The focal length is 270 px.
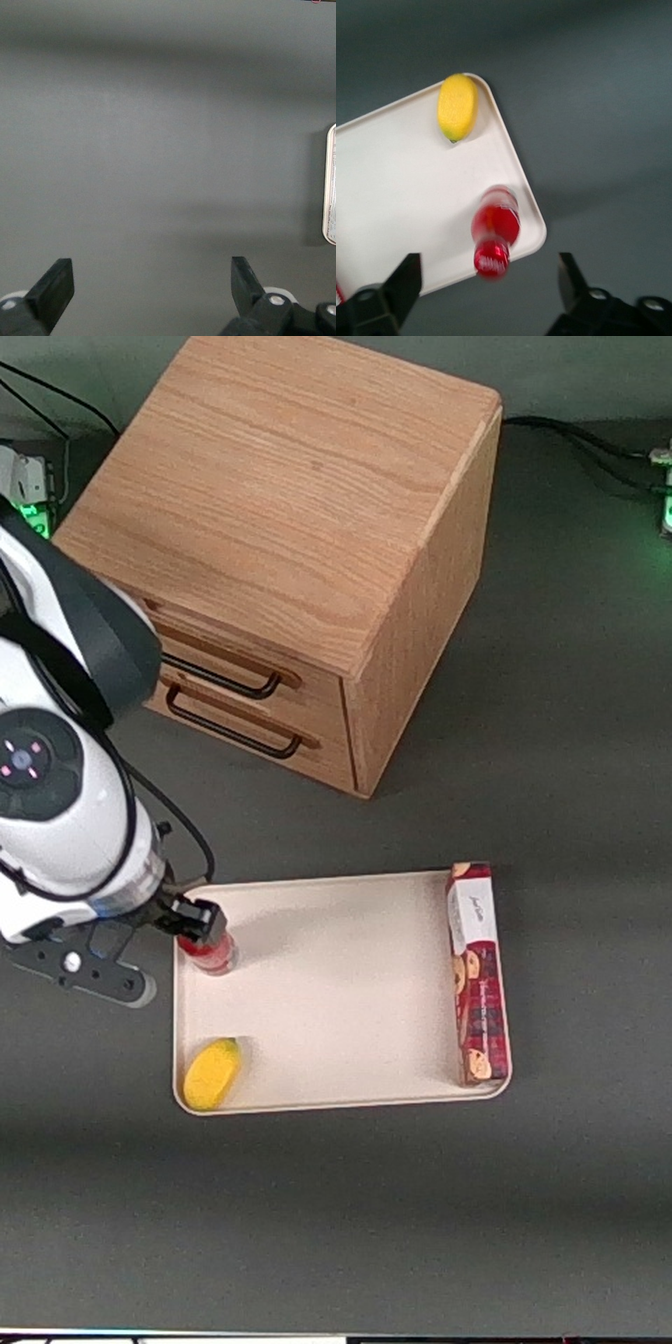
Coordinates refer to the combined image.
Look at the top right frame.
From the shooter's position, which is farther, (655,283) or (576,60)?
(655,283)

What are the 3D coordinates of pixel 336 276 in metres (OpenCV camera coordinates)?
(-0.242, 0.158, 0.386)

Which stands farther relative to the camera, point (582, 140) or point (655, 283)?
point (655, 283)

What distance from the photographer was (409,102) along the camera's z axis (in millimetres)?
365

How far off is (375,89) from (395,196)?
149 millimetres

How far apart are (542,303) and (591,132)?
261mm

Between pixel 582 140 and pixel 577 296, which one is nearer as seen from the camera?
pixel 577 296

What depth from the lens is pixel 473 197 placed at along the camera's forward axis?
0.381 m

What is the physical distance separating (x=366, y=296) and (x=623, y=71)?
1.264ft

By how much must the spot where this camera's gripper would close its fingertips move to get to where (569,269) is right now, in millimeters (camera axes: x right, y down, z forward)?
(39, -8, -35)

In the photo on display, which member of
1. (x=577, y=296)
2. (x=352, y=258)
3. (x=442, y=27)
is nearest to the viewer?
(x=577, y=296)

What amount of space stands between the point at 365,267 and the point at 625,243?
1.252 feet

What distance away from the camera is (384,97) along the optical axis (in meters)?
0.366

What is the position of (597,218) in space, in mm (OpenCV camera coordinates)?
(135, 72, 388)

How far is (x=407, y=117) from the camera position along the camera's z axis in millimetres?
368

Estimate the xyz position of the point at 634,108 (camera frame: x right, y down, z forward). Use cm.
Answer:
(18.0, -8.3, 37.1)

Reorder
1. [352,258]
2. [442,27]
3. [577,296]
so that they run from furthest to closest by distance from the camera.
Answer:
[352,258] → [442,27] → [577,296]

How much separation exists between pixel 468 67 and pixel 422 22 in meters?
0.084

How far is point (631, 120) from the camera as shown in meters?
0.372

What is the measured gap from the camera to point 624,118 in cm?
37.2

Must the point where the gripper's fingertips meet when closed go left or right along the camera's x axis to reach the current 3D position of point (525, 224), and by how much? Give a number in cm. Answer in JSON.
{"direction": "right", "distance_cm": 4.1}

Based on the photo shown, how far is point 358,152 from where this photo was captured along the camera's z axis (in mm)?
372

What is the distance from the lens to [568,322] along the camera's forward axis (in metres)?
0.078

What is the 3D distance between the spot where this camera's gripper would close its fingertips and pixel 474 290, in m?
0.279

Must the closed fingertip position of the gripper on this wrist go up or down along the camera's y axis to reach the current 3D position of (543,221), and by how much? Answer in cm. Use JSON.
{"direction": "down", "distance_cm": 2.3}

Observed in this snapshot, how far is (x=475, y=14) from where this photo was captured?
14.00 inches

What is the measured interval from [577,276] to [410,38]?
1.193ft
